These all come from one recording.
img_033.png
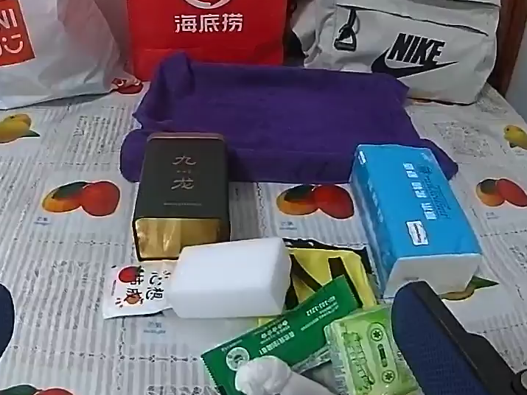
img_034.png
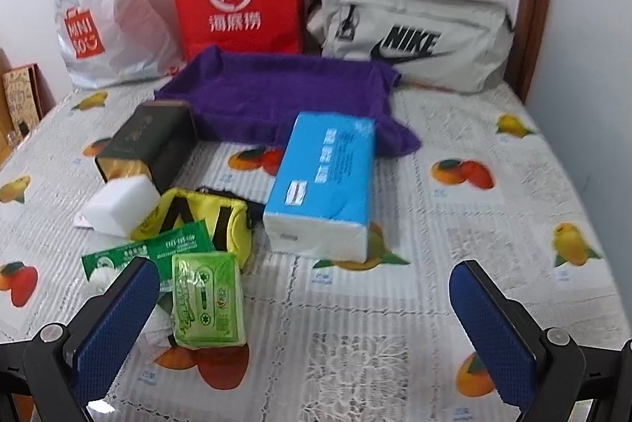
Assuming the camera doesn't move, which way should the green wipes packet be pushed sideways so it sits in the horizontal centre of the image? right
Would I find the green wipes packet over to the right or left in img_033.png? right
